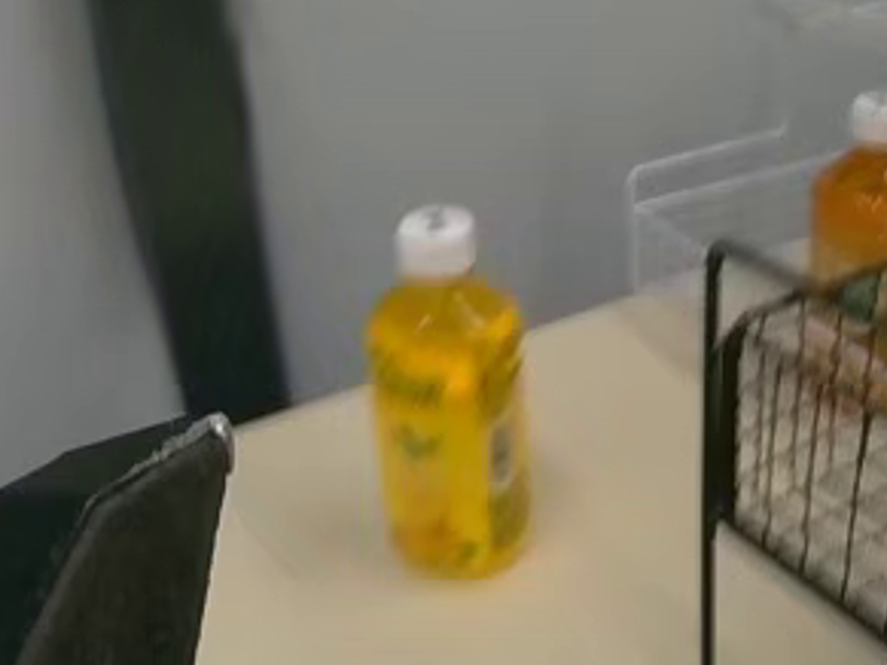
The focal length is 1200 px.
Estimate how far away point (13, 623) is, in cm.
6.5
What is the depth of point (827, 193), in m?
0.571
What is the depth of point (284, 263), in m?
0.779
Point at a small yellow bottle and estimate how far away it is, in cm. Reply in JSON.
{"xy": [440, 407], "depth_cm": 47.3}
